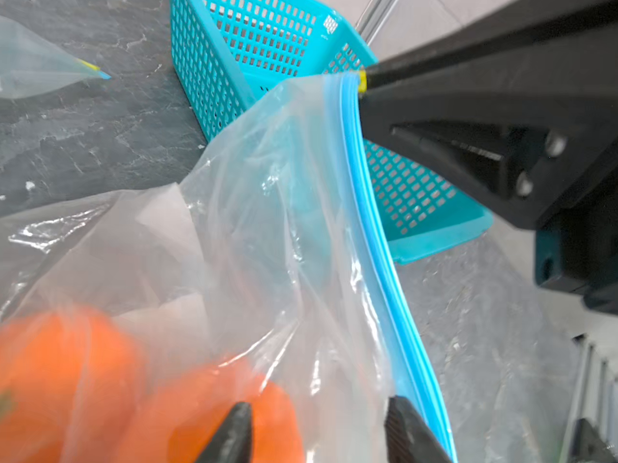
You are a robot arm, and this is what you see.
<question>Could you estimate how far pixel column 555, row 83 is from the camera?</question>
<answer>7.8 cm</answer>
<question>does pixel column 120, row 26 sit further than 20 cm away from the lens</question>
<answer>yes</answer>
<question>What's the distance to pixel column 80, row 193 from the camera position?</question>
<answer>23.3 cm</answer>
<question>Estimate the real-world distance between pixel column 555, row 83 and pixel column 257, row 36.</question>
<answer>41.2 cm</answer>
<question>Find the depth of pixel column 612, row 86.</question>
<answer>7.1 cm</answer>
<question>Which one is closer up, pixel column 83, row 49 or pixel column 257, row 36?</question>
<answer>pixel column 83, row 49</answer>
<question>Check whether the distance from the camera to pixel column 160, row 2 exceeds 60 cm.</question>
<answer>no</answer>
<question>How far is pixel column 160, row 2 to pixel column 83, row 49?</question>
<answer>16.9 cm</answer>
